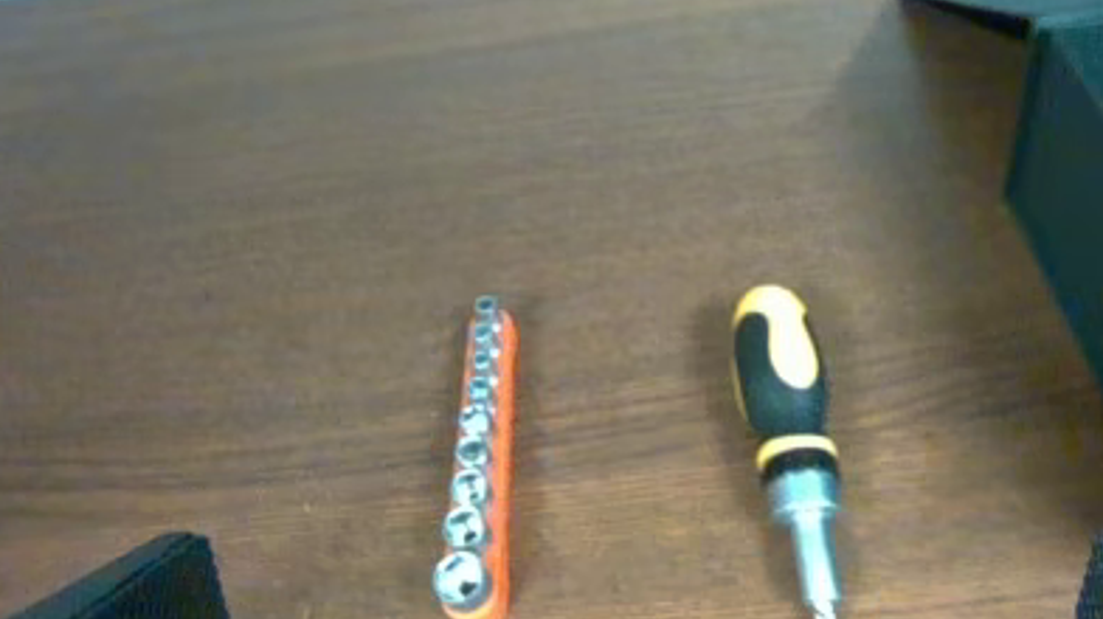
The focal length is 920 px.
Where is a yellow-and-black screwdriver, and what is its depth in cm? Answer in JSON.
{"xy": [778, 364], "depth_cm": 29.6}
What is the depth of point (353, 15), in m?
0.542
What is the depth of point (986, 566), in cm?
27.3
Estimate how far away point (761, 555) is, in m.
0.283
